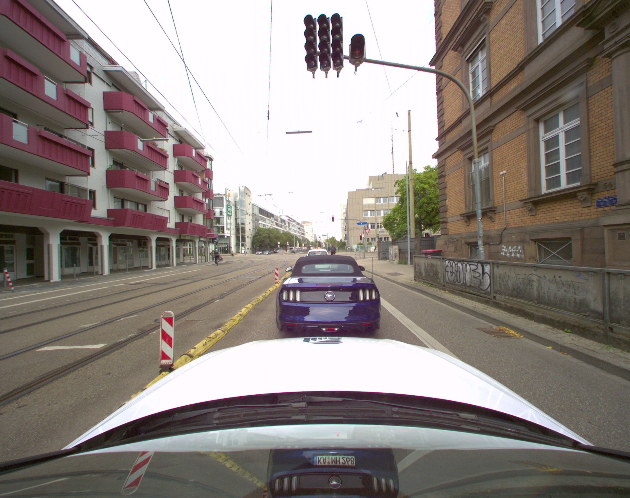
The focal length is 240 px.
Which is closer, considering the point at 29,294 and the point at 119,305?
the point at 119,305

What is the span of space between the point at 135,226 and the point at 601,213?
937 inches

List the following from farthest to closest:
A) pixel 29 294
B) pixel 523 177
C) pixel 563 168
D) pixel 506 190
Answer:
pixel 29 294 > pixel 506 190 > pixel 523 177 > pixel 563 168

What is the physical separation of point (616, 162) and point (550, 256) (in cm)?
277

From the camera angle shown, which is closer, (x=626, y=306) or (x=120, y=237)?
(x=626, y=306)

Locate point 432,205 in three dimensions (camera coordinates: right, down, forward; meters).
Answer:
(11.50, -4.22, 24.03)

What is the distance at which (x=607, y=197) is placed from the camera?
550 centimetres

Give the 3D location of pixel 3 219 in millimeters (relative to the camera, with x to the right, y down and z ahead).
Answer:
(-14979, -1298, 11183)

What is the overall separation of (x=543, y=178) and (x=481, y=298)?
15.0ft

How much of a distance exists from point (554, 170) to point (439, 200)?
531 centimetres

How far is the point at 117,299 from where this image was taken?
803 centimetres

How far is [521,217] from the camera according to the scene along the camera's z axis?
305 inches

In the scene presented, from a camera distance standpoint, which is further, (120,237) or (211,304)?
(120,237)

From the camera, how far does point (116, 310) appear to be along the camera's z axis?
6309 mm

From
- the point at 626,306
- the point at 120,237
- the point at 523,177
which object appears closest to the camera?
the point at 626,306

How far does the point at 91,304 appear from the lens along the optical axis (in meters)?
7.26

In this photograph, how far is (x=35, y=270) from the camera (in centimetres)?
1648

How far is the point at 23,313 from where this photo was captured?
640cm

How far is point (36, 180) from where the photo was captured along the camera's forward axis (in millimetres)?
12534

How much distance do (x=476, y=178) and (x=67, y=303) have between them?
12.8 meters

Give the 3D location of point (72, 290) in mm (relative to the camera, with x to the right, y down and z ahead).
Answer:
(-10996, 1902, 10481)

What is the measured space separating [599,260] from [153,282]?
16514mm

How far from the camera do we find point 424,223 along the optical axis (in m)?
28.9
